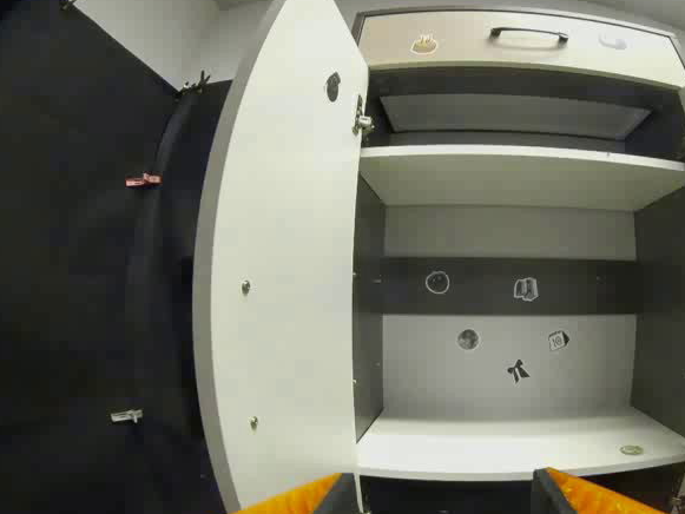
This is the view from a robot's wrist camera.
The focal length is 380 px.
> What's the distance from my viewpoint to the open shoe cabinet @ (515, 446) in inches?
Approx. 16.8 inches
> Find the depth of the spot at pixel (412, 123). [inches]
Approx. 27.3 inches
> Work out how far the spot at pixel (180, 242) is from the camera's viewpoint. [inches]
Approx. 40.1 inches
